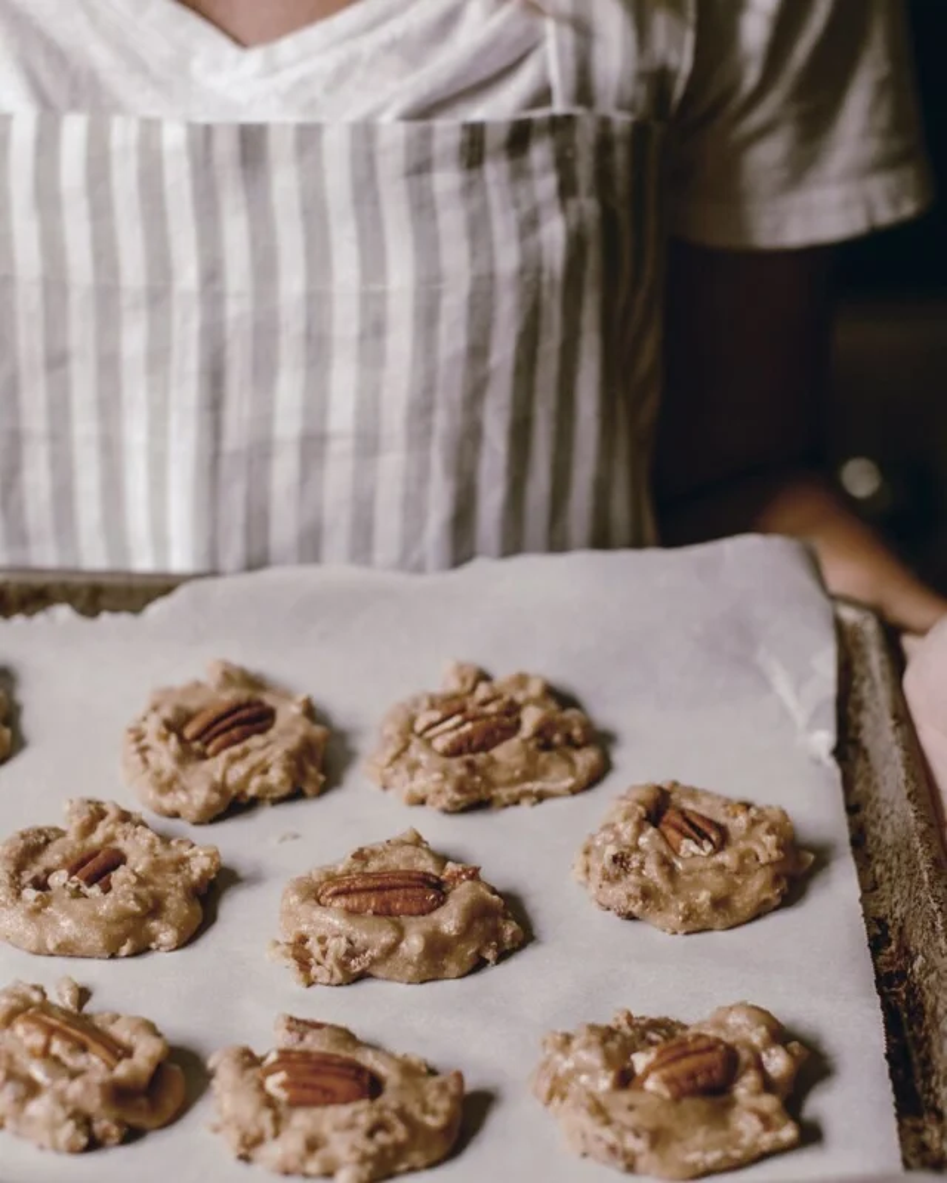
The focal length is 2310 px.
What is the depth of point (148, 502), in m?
0.694
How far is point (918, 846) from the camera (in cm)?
57.5
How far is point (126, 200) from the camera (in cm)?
65.5
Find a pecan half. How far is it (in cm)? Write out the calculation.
Position in the image: (385, 893)
Edges: (317, 893), (446, 893)
Size in the image = 446 − 317 = 129 px
Physical size ≈ 3.2 cm
Distance = focal length × physical size / size in the image = 2310 × 3.2 / 129 = 57.3 cm
